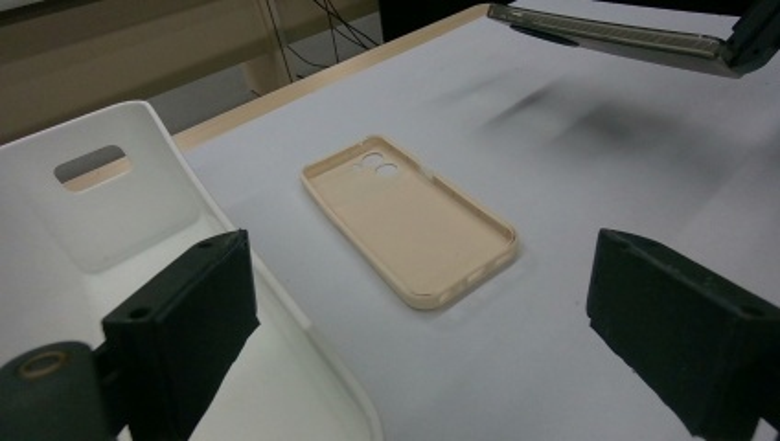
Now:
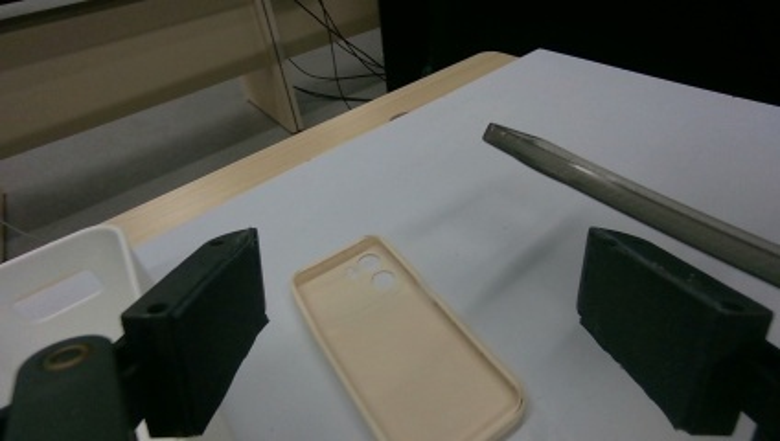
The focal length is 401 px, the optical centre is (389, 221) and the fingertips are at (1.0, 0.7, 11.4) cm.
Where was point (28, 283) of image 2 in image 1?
[68, 152]
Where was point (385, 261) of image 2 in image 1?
[388, 157]
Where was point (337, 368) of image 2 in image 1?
[347, 231]
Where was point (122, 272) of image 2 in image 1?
[151, 151]
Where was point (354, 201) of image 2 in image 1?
[356, 117]
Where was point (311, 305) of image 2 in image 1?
[322, 192]
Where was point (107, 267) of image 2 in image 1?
[138, 144]
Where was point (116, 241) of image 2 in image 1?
[146, 115]
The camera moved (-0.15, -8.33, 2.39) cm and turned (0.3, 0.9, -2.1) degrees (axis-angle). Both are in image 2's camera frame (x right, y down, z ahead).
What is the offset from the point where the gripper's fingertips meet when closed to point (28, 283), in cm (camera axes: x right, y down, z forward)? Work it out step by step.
In image 1: (68, 152)
Lens distortion: small
Corrected for the turn = (68, 152) rotated by (-0.3, -0.9, 2.1) degrees = (61, 141)
Parallax in y = 141 - 283 = -142 px
Pixels from centre = 141 - 221 = -80 px
Depth = (focal length × move down - pixels from centre × move ahead) / parallax = (401 × (-8.33) - (-80) × 2.39) / (-142) = (-3340.33 - (-191.2)) / (-142) = -3149.13 / (-142) = 22.2 cm
Right of the camera ≈ -20.2 cm
Down from the camera ≈ 3.5 cm
Offset = (right, down, depth) - fingertips = (-20.2, 3.5, 22.2) - (1.0, 0.7, 11.4) = (-21.2, 2.8, 10.8) cm
Between the fingers? no
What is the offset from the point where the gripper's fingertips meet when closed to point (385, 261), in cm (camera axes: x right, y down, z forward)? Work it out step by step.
In image 1: (388, 157)
Lens distortion: small
Corrected for the turn = (388, 157) rotated by (-0.3, -0.9, 2.1) degrees = (384, 159)
Parallax in y = 159 - 261 = -102 px
Pixels from centre = 159 - 221 = -62 px
Depth = (focal length × move down - pixels from centre × move ahead) / parallax = (401 × (-8.33) - (-62) × 2.39) / (-102) = (-3340.33 - (-148.18)) / (-102) = -3192.15 / (-102) = 31.3 cm
Right of the camera = (x - centre x) × depth / focal length = (385 - 389) × 31.3 / 401 = -0.3 cm
Down from the camera = (y - centre y) × depth / focal length = (261 - 221) × 31.3 / 401 = 3.1 cm
Offset = (right, down, depth) - fingertips = (-0.3, 3.1, 31.3) - (1.0, 0.7, 11.4) = (-1.3, 2.4, 19.9) cm
Between the fingers? no
